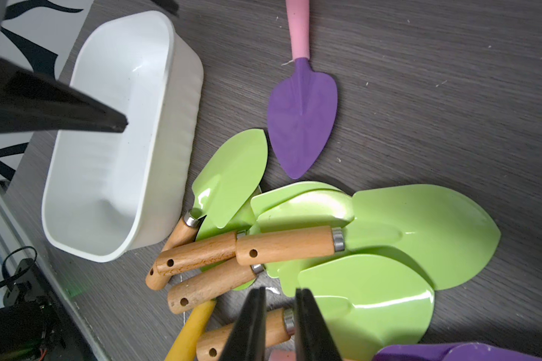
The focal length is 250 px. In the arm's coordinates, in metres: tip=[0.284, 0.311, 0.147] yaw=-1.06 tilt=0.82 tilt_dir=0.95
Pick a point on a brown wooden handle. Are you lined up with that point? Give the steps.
Brown wooden handle: pixel (217, 343)
Spot straight below the gripper: (285, 300)
Gap right in the image ≈ -0.007 m
Gap up in the image ≈ -0.005 m
Image right, in the arm's axes = (cos(yaw), sin(yaw)) = (cos(-1.06), sin(-1.06)) = (0.489, -0.872)
Image up, in the arm's axes = (-sin(yaw), cos(yaw)) = (0.872, 0.489)
Move = gap right * image right + gap up * image up = -0.007 * (0.489, -0.872) + (-0.005) * (0.872, 0.489) = (-0.008, 0.004) m
Goal = tip + move = (0.284, 0.311) + (-0.008, 0.004) = (0.276, 0.315) m
Distance to move = sqrt((-0.008)^2 + 0.004^2) = 0.009 m
Lined up (within 0.02 m)? 0.009 < 0.02, so yes
